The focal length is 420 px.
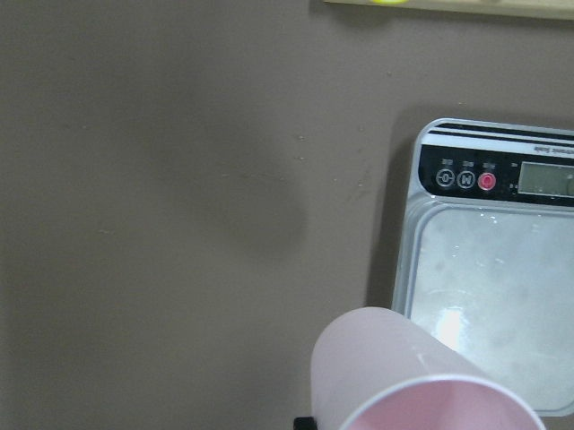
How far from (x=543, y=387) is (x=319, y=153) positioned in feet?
0.74

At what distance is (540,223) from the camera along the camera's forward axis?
26.9 centimetres

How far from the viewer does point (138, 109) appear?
0.27 metres

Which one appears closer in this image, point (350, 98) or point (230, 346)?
point (350, 98)

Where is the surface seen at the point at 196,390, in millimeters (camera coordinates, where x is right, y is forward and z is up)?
(-67, 307, -127)

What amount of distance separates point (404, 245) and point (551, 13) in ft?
0.60

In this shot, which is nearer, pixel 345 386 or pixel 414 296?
pixel 345 386

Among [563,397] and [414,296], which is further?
[563,397]

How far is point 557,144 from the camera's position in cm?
27.8

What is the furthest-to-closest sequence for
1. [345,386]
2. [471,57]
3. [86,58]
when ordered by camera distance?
[471,57]
[86,58]
[345,386]

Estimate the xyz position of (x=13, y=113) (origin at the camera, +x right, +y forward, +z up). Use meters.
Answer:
(-0.175, 0.265, 0.067)

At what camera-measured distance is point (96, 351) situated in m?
0.30

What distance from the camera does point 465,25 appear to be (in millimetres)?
280

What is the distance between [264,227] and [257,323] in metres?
0.07

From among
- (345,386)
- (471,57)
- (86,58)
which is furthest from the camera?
(471,57)

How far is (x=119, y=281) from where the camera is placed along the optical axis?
289mm

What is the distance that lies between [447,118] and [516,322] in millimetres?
142

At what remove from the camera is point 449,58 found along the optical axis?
0.28 meters

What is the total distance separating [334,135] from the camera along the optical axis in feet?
0.93

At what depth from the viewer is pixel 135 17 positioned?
0.861 feet

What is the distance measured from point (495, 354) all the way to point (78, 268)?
28.7 centimetres

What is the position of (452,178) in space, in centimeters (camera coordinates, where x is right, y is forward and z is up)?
(10.8, 27.3, 2.5)

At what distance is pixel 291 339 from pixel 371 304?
0.07 metres
